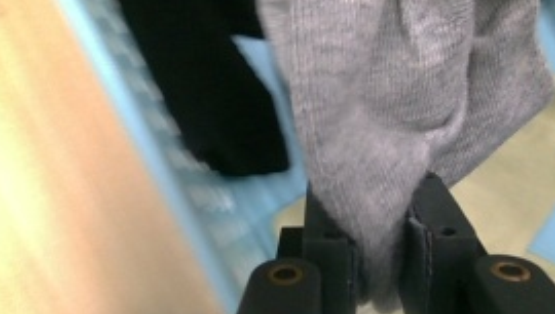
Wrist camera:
From the camera, how far is the black cloth seen at (194, 54)? A rough figure will do.
21 cm
how far past the grey sock seen at (410, 62) is the cream cloth seen at (523, 185), depth-wise
A rough figure will do.
12 cm
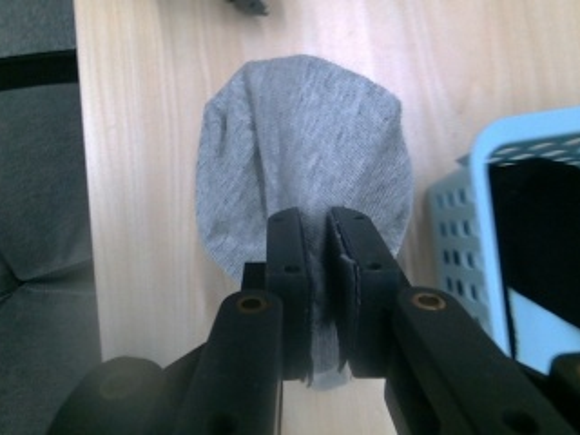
From the camera, how far is the spot at (508, 327)? A rough figure will do.
23 cm
how far past the blue basket seen at (454, 211) is the spot at (454, 135), depth-wise
A rough figure will do.
4 cm
